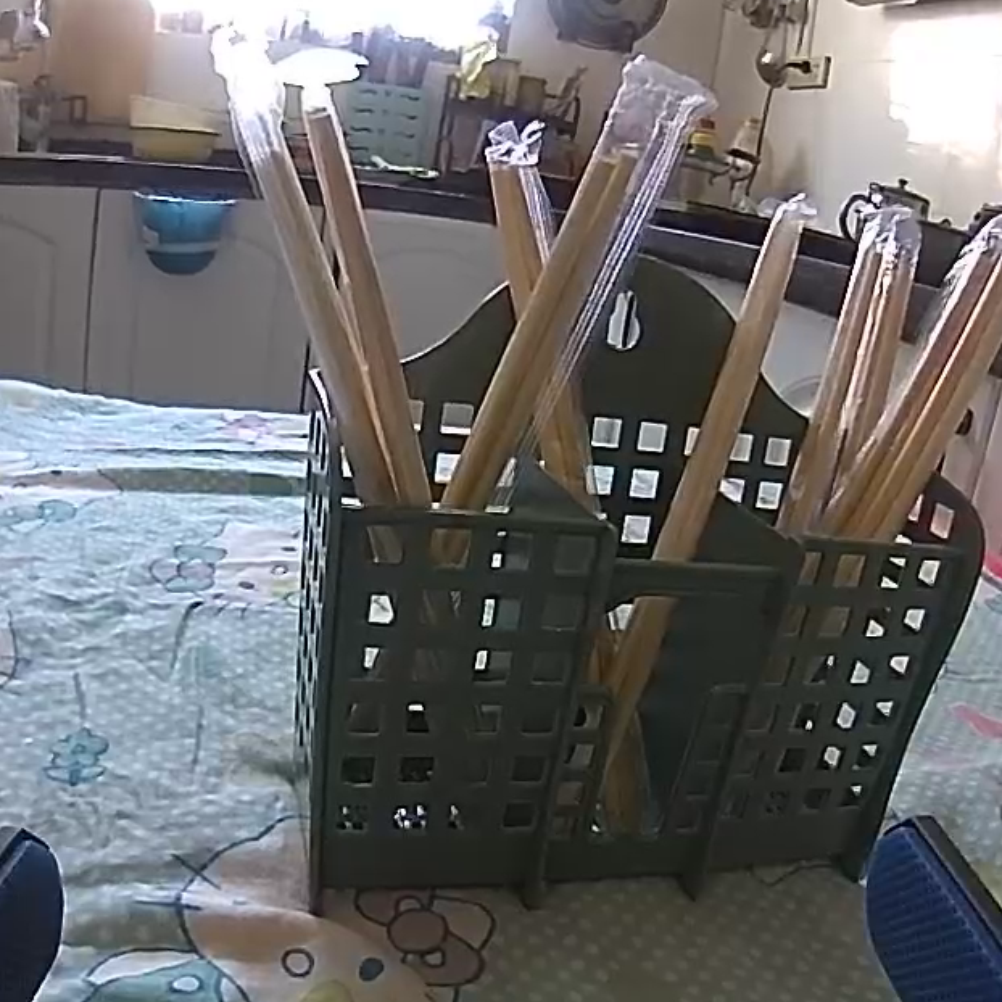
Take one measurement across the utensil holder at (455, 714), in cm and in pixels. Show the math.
True span ≈ 17.4 cm
Opposite edges: (629, 874), (655, 263)
Span in pixels = √((655 - 629)² + (874 - 263)²) = 612 px
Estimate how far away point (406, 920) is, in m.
0.24
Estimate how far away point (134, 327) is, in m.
1.68
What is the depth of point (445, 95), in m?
2.12
